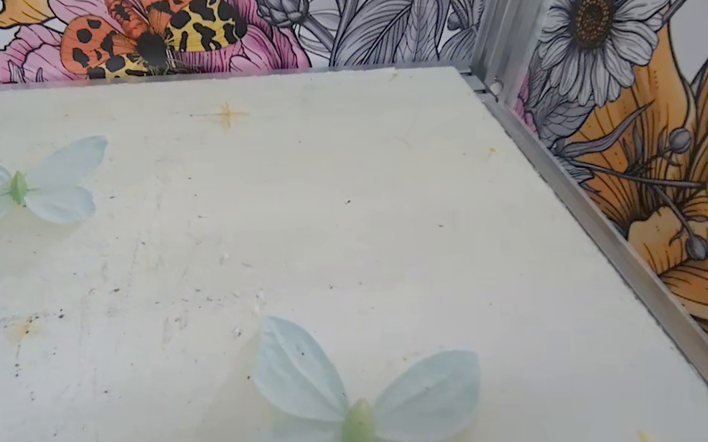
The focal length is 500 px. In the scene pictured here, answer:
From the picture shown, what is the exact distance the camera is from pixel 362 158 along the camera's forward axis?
32.8 cm

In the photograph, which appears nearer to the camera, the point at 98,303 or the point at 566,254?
the point at 98,303

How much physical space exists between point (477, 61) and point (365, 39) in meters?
0.097

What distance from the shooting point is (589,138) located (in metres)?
0.380

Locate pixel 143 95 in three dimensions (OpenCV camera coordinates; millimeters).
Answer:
(-152, -84, 342)

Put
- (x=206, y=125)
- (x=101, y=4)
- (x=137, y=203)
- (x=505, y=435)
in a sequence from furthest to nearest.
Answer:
(x=101, y=4) → (x=206, y=125) → (x=137, y=203) → (x=505, y=435)

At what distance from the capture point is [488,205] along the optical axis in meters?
0.317

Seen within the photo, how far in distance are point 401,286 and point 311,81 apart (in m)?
0.182

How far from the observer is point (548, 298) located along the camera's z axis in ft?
0.893

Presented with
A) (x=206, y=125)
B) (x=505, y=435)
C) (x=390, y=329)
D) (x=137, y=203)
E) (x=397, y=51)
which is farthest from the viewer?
(x=397, y=51)

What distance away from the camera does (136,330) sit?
22.2 centimetres

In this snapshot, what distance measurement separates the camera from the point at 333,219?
0.939 ft

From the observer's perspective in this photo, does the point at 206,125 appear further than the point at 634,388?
Yes

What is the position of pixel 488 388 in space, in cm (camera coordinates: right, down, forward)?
(5.7, 6.9, 22.9)

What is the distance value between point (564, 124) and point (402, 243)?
0.191 meters

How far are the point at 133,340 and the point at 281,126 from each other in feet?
0.561

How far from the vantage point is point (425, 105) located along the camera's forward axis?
0.378 metres

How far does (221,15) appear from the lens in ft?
1.297

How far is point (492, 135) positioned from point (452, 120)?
0.030 meters

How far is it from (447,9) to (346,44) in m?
0.092

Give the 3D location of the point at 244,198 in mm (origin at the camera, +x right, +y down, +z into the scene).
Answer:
(-66, -12, 290)

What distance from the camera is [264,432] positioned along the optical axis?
7.89 inches

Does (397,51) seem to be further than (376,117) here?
Yes
